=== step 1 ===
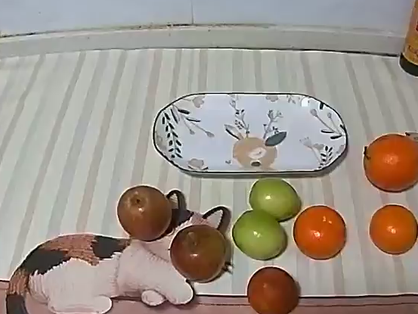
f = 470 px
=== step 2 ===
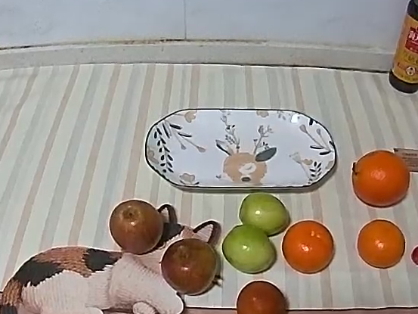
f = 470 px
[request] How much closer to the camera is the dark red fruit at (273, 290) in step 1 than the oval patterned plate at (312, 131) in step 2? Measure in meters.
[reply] 0.208 m
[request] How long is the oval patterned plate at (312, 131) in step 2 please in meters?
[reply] 0.282 m
